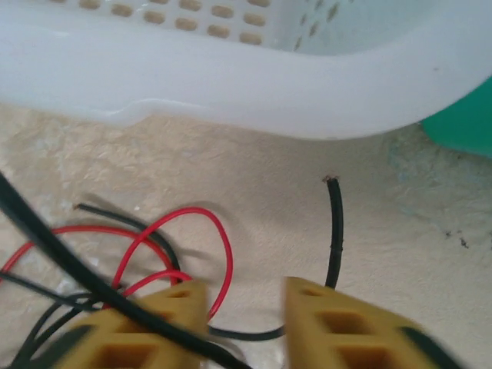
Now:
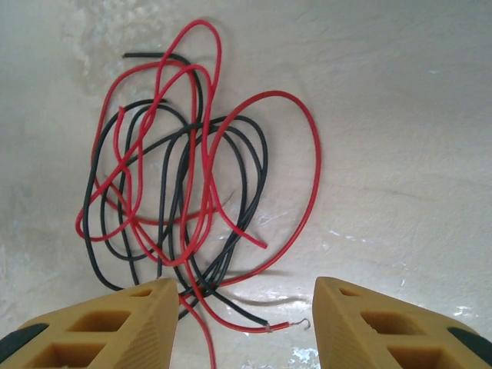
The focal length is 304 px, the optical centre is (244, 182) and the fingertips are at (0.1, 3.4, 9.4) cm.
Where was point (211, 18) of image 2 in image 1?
[217, 207]
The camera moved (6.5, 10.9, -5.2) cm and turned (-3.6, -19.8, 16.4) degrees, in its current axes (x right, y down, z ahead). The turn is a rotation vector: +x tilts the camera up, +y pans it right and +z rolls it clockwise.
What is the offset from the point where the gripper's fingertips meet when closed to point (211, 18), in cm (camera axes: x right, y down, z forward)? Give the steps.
Same point in image 1: (217, 207)
Lens distortion: small
Corrected for the turn = (217, 207) rotated by (3.6, 19.8, -16.4) degrees = (328, 180)
Shift in y = 180 - 18 = 162 px
Pixels from centre = 180 - 182 = -2 px
Depth = (focal length · move down - pixels from centre · move ahead) / shift = (304 · 10.9 - (-2) · (-5.2)) / 162 = (3313.6 - 10.4) / 162 = 3303.2 / 162 = 20.4 cm
Right of the camera = (x - centre x) · depth / focal length = (211 - 244) · 20.4 / 304 = -2.2 cm
Down from the camera = (y - centre y) · depth / focal length = (18 - 182) · 20.4 / 304 = -11.0 cm
From the fingertips = (right, down, depth) - fingertips = (-2.2, -11.0, 20.4) - (0.1, 3.4, 9.4) = (-2.3, -14.4, 11.0) cm
Between the fingers? no
